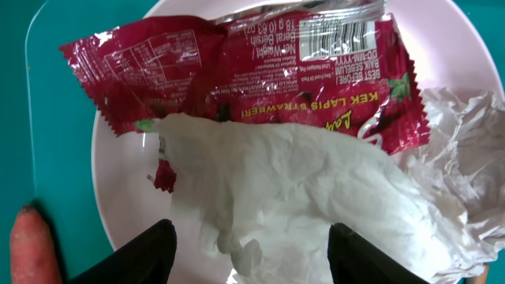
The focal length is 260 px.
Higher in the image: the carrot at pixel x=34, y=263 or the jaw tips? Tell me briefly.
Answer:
In the image, the jaw tips appear higher than the carrot at pixel x=34, y=263.
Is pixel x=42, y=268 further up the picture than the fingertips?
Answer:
No.
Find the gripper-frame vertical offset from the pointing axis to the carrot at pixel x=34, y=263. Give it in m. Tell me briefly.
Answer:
Go 0.031 m down.
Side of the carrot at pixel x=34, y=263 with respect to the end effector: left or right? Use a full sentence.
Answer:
With the gripper as reference, the carrot at pixel x=34, y=263 sits to the left.
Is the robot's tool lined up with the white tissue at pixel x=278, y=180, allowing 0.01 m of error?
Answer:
No.
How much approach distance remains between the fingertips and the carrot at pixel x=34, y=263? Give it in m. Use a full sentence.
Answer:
Ignoring sideways offset, the carrot at pixel x=34, y=263 is ahead of the fingertips along the tool axis by 0.011 m.
